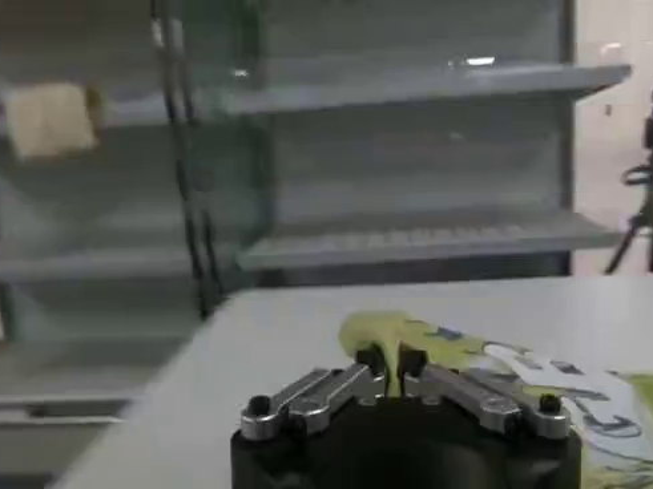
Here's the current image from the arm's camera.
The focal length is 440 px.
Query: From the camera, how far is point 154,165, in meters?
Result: The camera is 1.445 meters from point 154,165.
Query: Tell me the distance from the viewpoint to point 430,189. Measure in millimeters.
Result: Estimated at 1352 millimeters.
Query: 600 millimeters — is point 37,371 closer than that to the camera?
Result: Nope
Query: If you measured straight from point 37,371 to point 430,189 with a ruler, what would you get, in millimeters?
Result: 1224 millimeters or so.
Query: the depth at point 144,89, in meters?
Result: Maybe 1.411 meters.
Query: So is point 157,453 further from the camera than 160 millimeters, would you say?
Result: Yep
